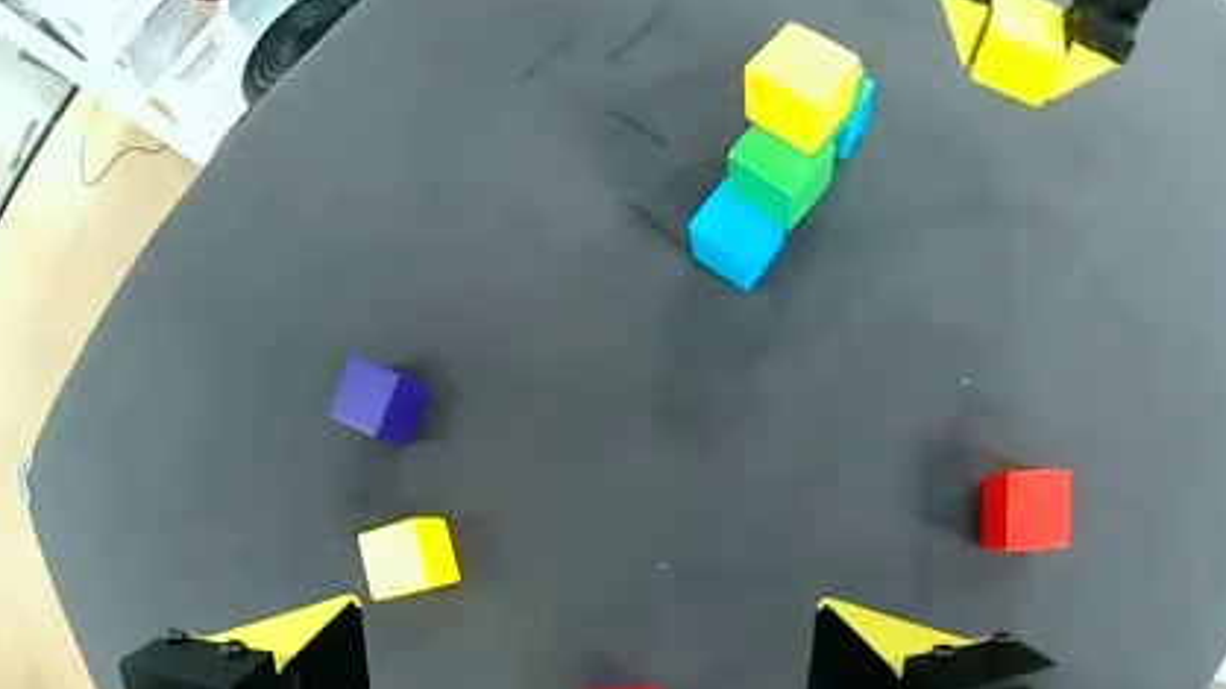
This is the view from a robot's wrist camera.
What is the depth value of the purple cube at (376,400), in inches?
10.4 in
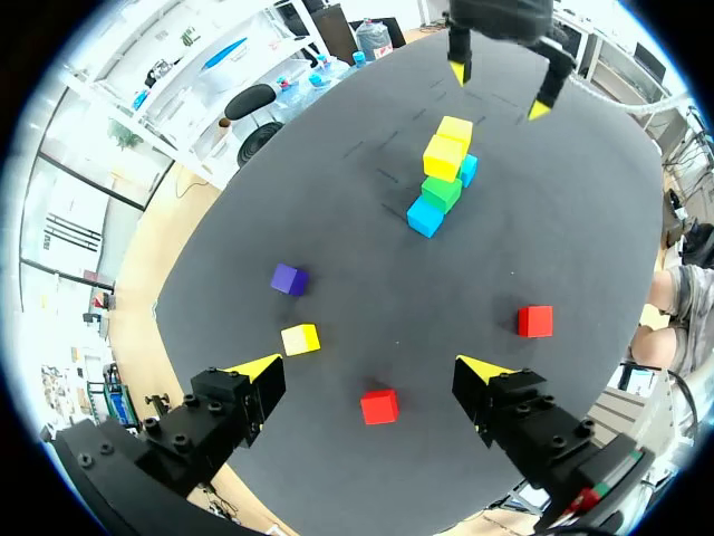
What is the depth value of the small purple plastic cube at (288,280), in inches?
10.3 in
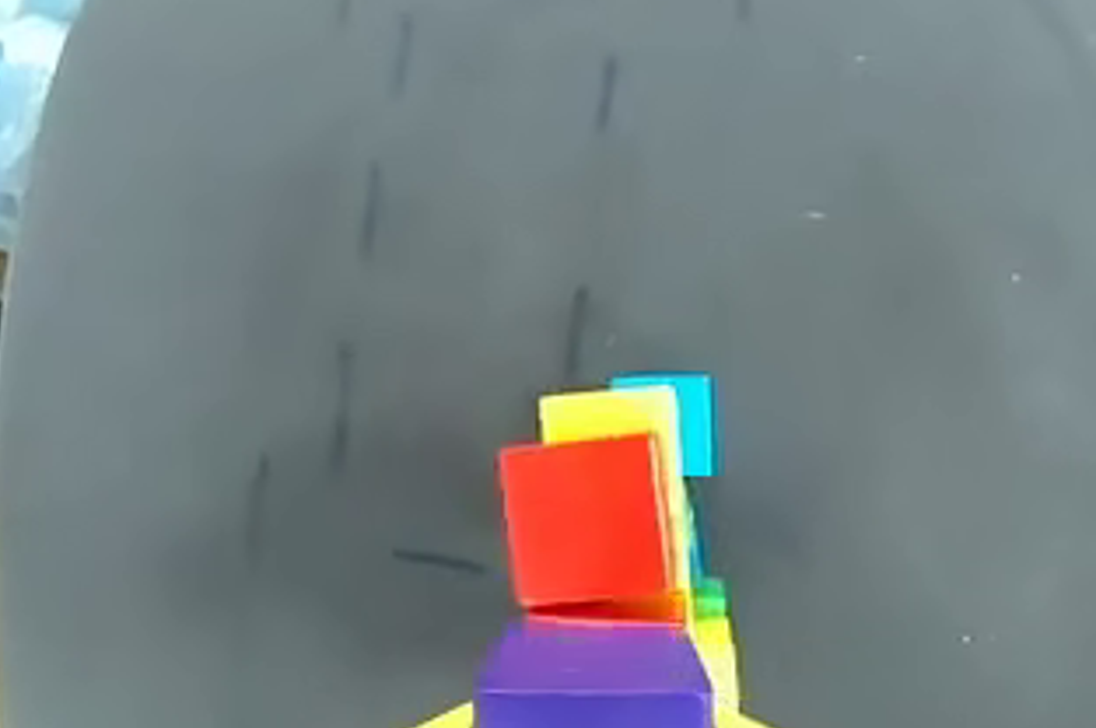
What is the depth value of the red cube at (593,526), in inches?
5.3 in
